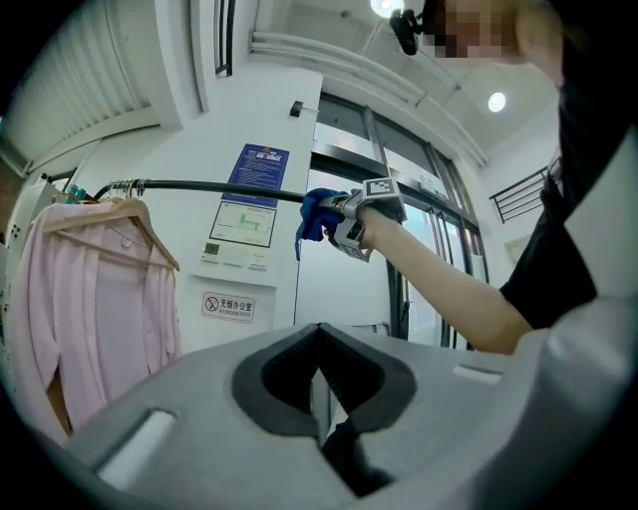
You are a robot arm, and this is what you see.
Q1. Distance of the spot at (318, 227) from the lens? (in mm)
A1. about 362 mm

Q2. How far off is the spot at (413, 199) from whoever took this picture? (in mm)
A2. about 1620 mm

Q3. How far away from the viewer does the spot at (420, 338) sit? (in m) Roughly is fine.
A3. about 1.18 m

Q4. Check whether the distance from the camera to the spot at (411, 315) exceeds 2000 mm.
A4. nope

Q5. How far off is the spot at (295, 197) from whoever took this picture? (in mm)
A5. about 368 mm

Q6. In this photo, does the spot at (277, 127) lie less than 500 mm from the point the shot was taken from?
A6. nope

